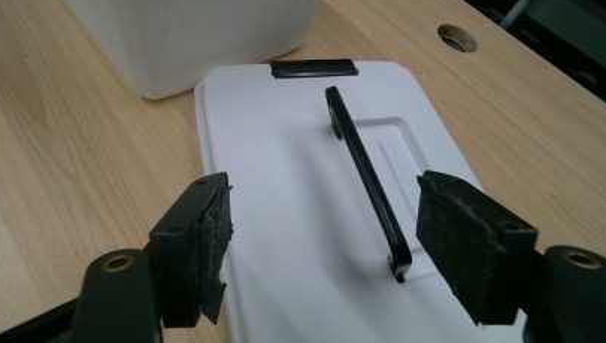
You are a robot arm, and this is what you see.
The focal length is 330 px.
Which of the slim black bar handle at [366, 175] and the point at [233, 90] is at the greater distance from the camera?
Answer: The point at [233, 90]
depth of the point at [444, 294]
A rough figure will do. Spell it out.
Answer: Eighteen centimetres
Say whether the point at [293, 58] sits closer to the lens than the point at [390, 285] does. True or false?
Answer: False
